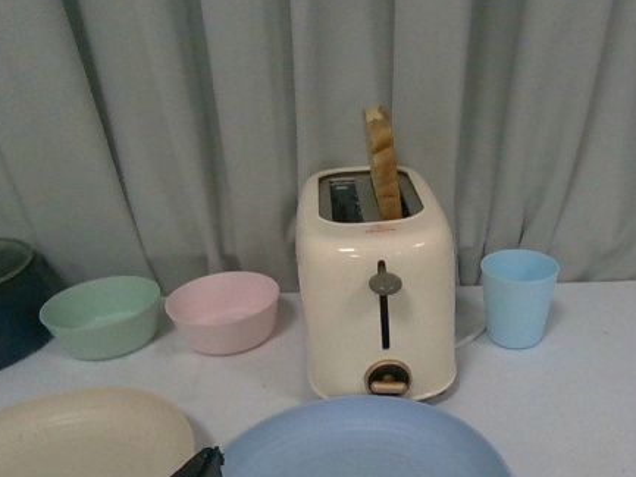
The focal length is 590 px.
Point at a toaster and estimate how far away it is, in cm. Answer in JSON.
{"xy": [375, 275], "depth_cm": 44.8}
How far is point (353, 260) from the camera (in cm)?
44.8
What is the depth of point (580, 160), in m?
0.628
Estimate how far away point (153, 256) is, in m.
0.679
